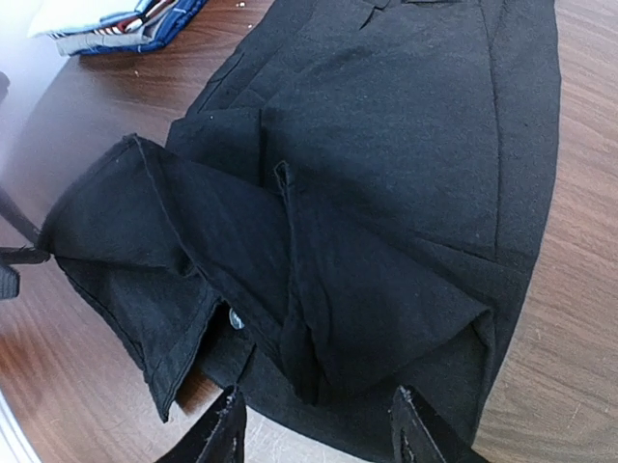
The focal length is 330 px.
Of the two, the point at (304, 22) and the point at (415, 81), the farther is the point at (304, 22).
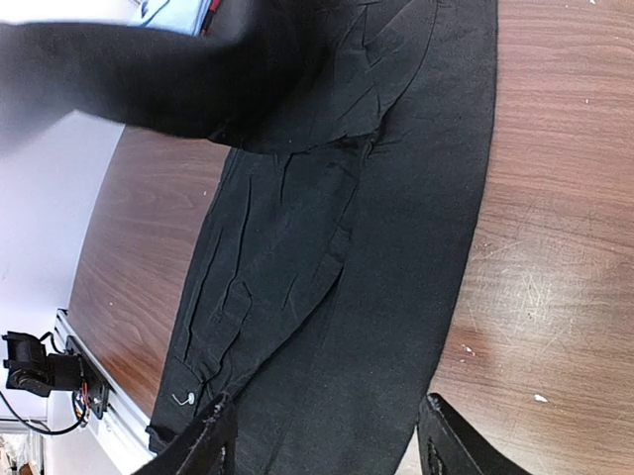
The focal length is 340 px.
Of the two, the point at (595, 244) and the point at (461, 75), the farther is the point at (461, 75).
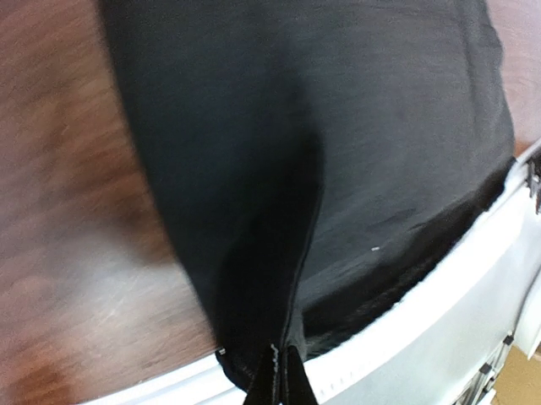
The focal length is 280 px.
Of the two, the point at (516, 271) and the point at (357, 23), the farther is the point at (516, 271).
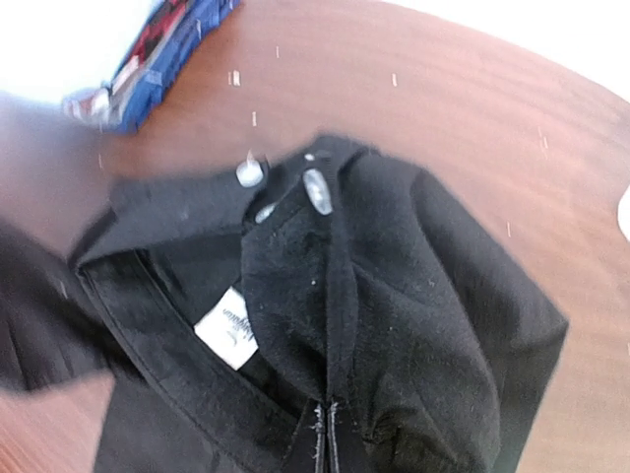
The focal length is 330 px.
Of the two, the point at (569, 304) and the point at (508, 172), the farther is the point at (508, 172).
